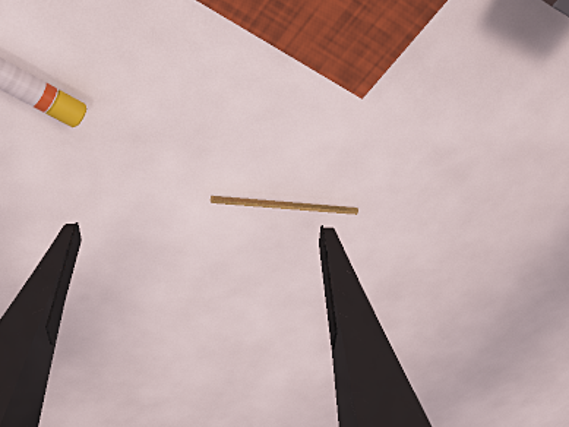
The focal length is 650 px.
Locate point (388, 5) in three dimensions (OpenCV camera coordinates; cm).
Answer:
(4.4, -8.8, 27.3)

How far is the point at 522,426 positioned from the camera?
0.557 meters

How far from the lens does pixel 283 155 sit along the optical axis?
0.313m

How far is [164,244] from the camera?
0.332 meters

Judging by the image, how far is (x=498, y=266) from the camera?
41.1cm

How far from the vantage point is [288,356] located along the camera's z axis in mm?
420

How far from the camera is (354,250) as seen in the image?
370 millimetres

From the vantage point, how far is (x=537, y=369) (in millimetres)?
503

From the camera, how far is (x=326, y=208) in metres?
0.338

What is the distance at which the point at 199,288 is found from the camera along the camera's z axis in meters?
0.359
